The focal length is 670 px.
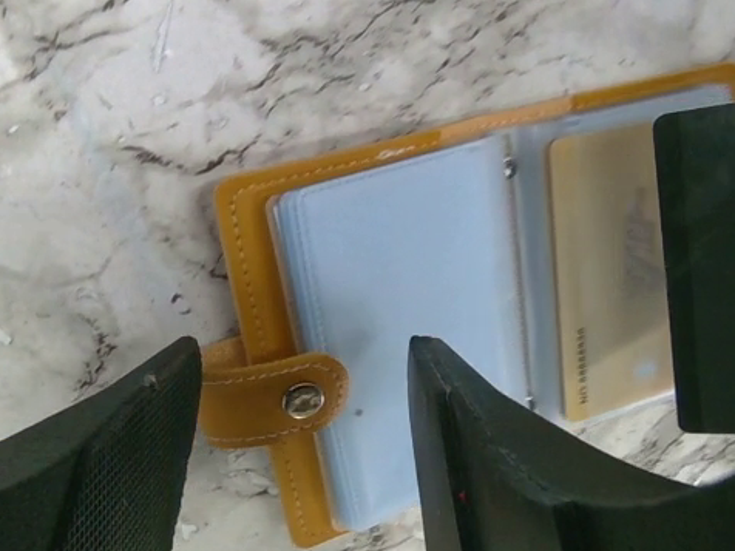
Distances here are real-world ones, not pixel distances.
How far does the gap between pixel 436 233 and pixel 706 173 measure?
0.204 feet

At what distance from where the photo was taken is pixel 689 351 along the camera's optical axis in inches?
6.46

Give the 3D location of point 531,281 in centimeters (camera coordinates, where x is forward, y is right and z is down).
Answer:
(18.5, 4.5, 0.2)

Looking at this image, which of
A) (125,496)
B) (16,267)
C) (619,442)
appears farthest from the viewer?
(619,442)

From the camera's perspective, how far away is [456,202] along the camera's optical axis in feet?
0.565

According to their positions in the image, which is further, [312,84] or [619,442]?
[619,442]

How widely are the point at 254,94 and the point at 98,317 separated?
0.210 feet

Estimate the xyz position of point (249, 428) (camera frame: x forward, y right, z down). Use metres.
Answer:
(0.158, -0.028, 0.036)

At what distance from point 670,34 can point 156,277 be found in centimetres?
15.7

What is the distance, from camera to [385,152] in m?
0.165

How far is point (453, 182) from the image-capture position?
17.1 cm

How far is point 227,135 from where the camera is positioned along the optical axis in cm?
15.5

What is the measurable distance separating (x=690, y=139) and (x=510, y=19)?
0.057 m

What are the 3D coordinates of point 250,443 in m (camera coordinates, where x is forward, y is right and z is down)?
(0.161, -0.028, 0.041)

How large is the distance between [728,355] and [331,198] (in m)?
0.101

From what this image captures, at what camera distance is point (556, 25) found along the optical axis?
0.585 ft

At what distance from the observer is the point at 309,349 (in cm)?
16.5

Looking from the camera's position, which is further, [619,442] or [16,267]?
[619,442]

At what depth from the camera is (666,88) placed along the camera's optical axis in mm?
195

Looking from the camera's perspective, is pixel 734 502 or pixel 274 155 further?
pixel 274 155

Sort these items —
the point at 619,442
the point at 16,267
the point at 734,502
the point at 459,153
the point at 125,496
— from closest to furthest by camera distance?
the point at 734,502
the point at 125,496
the point at 16,267
the point at 459,153
the point at 619,442

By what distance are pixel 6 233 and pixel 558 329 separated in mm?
144

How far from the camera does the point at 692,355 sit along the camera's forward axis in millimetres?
164
